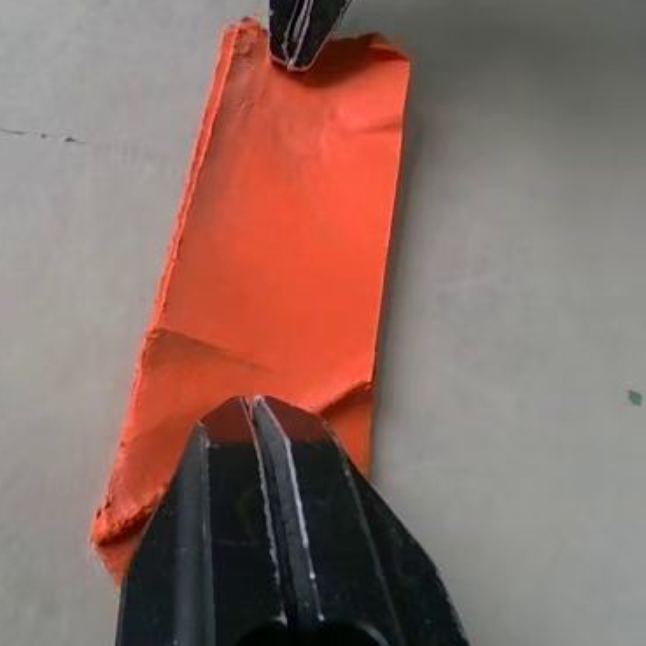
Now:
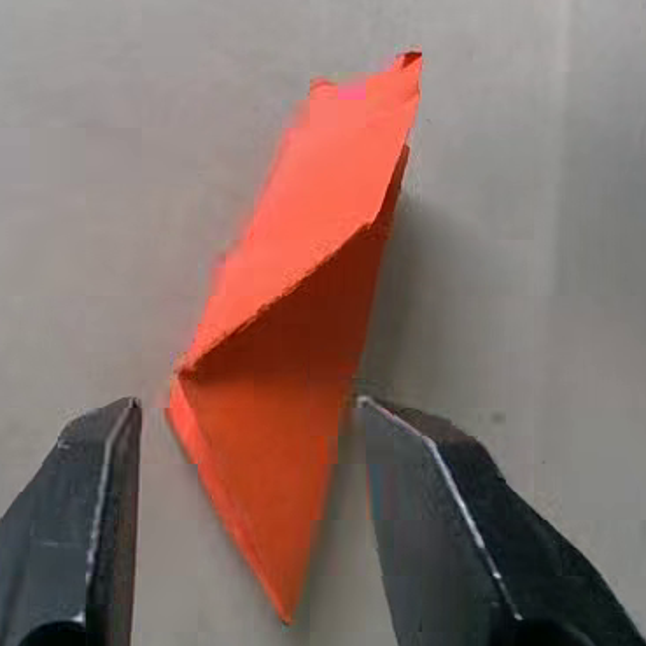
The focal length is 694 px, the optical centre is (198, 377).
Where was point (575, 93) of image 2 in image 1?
out of view
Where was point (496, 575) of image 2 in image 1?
on the gripper
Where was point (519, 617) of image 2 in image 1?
on the gripper
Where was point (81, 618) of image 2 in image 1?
on the gripper
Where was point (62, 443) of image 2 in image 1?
on the gripper
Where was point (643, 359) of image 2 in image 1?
out of view
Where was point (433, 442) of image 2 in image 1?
on the gripper
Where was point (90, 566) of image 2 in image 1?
on the gripper
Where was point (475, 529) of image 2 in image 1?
on the gripper
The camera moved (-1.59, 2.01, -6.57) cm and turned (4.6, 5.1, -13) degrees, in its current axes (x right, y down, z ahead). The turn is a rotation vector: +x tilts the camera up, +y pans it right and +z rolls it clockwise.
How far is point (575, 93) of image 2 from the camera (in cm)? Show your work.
Match in image 1: out of view, so can't triangulate
Estimated depth: about 26.9 cm
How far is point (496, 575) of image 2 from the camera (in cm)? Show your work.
Match in image 1: it moves with the camera, so can't triangulate
Estimated depth: about 6.2 cm
